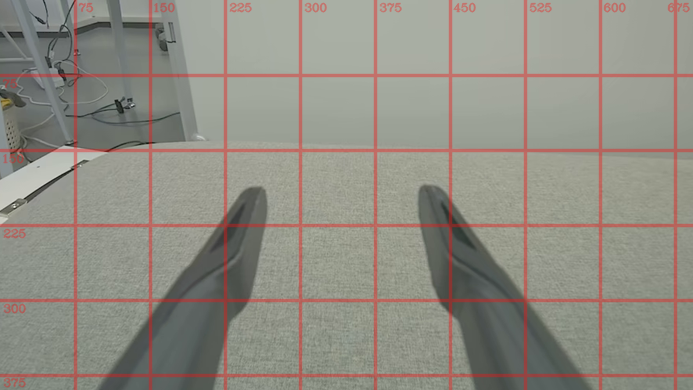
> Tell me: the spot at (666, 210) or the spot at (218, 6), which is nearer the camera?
The spot at (666, 210)
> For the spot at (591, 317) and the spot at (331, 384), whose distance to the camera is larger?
The spot at (591, 317)
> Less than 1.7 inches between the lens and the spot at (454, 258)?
No
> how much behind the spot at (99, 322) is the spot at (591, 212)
4.2 inches
